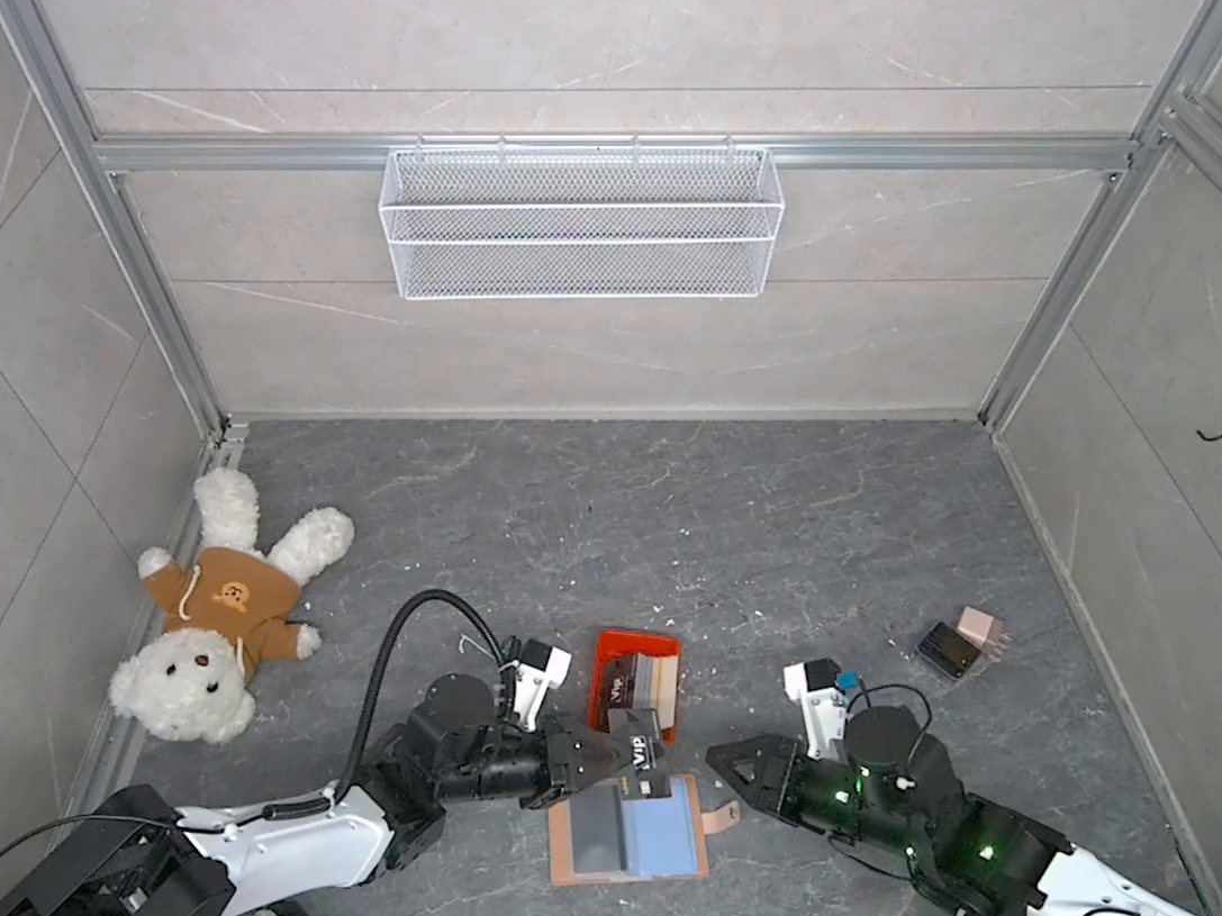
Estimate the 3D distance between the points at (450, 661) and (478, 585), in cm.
10.9
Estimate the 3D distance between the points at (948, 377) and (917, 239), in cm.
26.6
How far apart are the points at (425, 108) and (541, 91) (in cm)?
13.1
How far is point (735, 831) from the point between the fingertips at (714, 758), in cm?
11.7
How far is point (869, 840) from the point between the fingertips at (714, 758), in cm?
16.5
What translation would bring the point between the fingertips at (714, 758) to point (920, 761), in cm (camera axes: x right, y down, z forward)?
11.3, -6.2, -19.7
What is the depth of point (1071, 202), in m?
1.005
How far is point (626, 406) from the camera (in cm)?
125.4
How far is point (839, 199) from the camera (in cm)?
99.8
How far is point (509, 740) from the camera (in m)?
0.731
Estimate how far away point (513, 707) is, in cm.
74.6
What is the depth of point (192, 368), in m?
1.172
